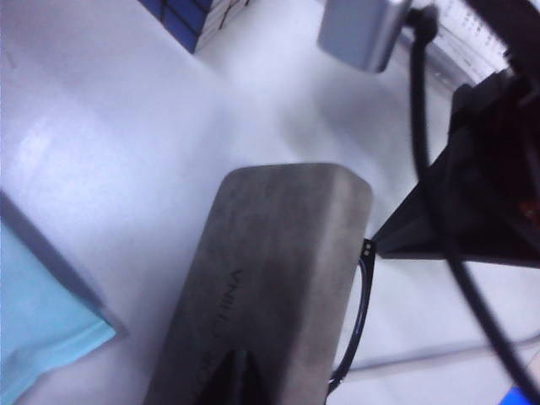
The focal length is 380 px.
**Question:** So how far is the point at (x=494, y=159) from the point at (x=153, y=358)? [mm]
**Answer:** Somewhere around 156 millimetres.

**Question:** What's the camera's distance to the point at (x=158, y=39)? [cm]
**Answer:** I'd say 17.7 centimetres.

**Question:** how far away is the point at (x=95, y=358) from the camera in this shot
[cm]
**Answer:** 16.2 centimetres from the camera.

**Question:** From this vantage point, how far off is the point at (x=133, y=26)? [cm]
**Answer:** Depth: 17.4 centimetres.

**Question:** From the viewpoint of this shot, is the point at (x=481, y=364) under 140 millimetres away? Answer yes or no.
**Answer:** No.

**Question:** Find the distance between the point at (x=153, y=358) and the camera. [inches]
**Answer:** Its depth is about 6.7 inches.

